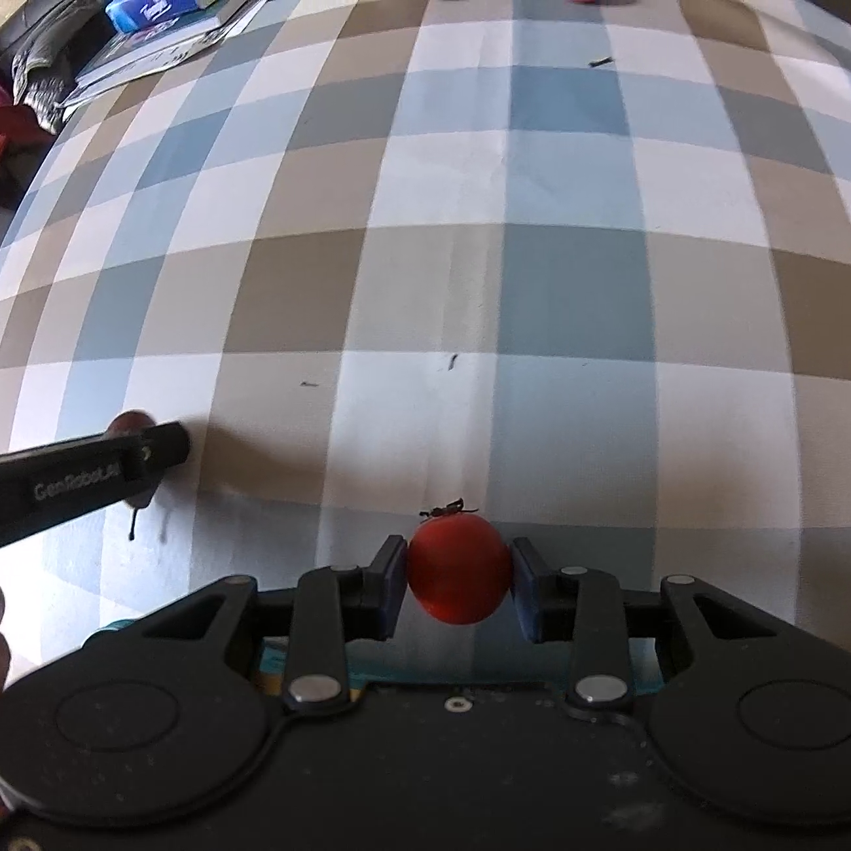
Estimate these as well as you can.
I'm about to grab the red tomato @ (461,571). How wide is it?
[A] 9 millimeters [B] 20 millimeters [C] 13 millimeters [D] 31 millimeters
D

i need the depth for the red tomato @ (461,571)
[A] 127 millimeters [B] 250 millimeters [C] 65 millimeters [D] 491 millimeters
A

